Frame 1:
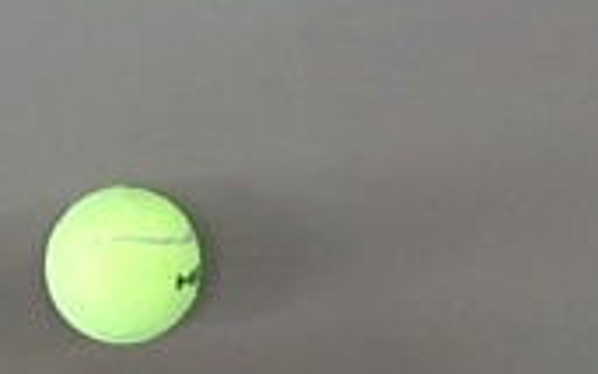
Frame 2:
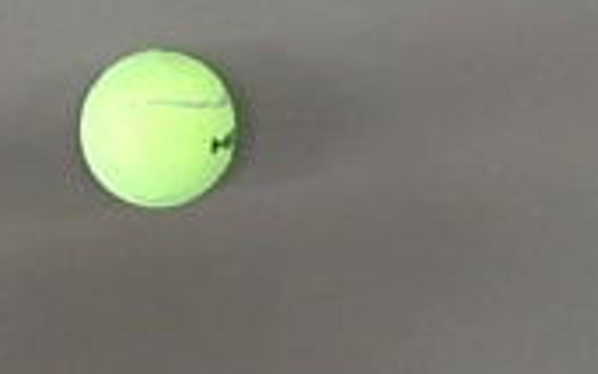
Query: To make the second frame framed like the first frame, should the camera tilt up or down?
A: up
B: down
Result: A
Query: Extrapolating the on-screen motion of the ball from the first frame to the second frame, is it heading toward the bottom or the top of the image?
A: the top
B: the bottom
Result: A
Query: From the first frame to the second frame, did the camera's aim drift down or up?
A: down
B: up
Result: A
